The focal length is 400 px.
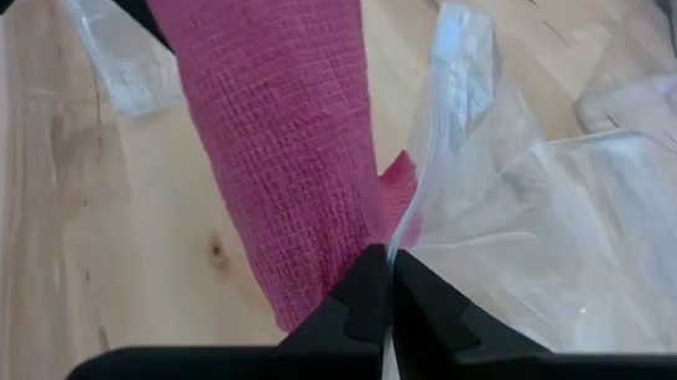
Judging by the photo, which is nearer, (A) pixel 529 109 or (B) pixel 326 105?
(B) pixel 326 105

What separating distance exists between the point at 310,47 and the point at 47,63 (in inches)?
12.19

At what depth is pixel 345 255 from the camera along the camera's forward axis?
0.102 metres

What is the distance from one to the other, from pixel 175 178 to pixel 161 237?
0.130 feet

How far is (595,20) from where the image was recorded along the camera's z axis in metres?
0.319

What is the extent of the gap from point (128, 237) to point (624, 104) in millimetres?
341

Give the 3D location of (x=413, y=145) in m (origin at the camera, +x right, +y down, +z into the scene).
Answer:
(0.049, -0.029, 0.258)

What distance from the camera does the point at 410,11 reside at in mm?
328

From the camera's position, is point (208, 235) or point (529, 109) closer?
point (208, 235)

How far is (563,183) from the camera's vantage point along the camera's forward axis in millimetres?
245

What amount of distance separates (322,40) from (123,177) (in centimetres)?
21.2

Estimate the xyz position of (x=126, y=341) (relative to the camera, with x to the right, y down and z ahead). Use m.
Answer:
(-0.112, 0.080, 0.212)

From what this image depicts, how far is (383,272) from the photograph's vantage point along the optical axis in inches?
3.36

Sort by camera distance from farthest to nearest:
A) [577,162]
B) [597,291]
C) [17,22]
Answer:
[17,22], [577,162], [597,291]

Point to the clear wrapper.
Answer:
(407, 224)

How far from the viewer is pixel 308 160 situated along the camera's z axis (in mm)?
97

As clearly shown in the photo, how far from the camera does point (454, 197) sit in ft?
0.785

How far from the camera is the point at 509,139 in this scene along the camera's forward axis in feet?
0.842
